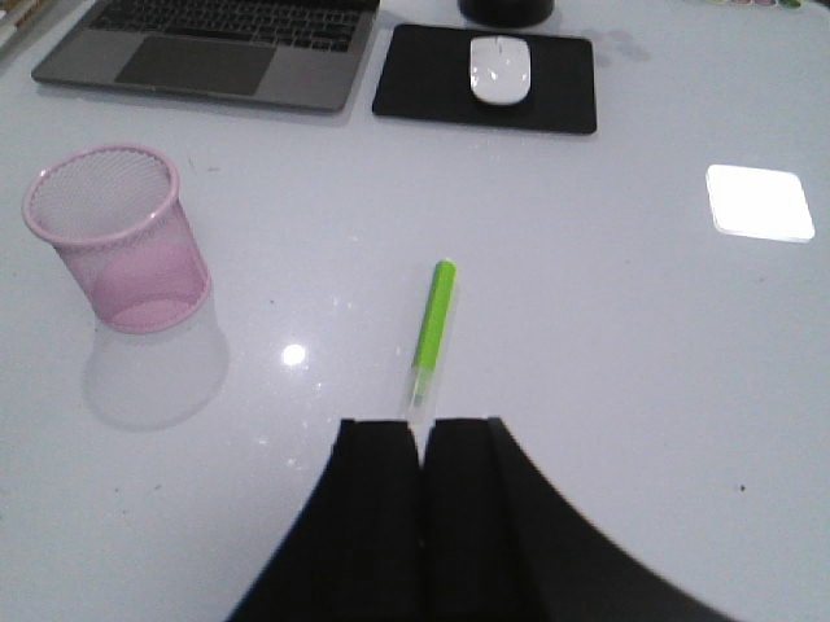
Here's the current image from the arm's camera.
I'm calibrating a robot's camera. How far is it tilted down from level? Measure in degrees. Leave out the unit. 54
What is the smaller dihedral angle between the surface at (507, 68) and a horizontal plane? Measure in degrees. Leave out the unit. 5
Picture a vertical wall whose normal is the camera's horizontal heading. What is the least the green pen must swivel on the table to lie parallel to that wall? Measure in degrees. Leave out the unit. 78
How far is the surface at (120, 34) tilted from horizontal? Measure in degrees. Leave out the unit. 1
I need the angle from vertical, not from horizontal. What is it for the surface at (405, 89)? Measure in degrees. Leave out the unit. 89
